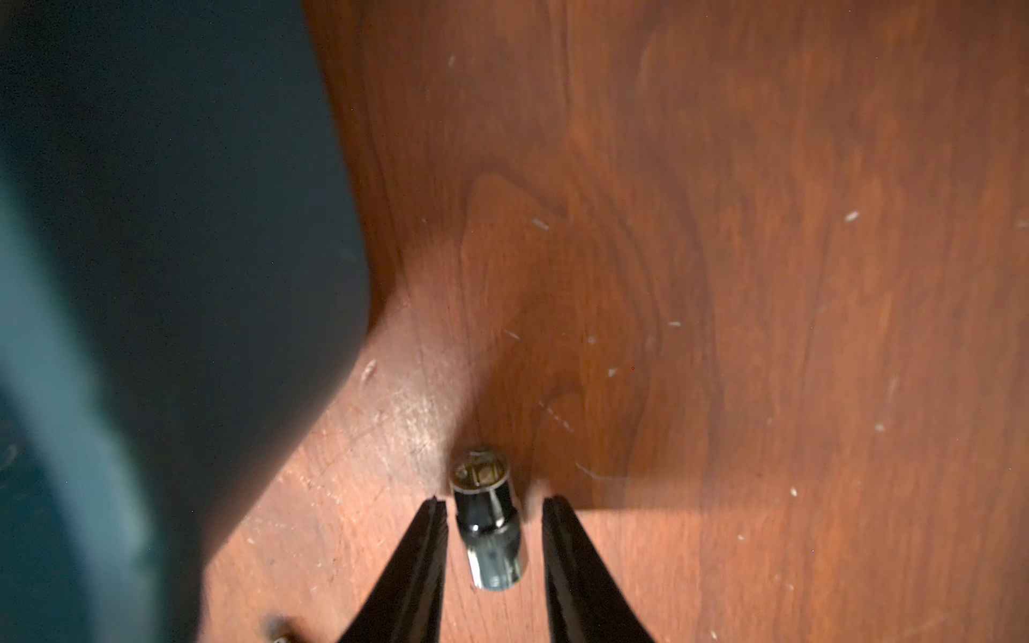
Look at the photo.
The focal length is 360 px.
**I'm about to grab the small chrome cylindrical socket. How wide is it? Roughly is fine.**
16mm

